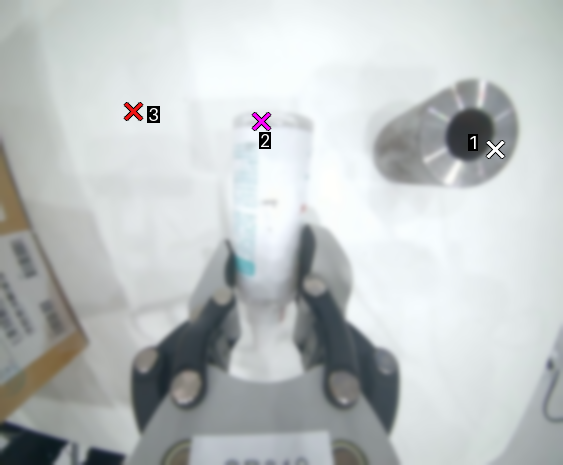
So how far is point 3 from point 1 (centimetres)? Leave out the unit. 18.7
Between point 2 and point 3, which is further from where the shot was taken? point 3
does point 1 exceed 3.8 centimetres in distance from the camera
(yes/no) Yes
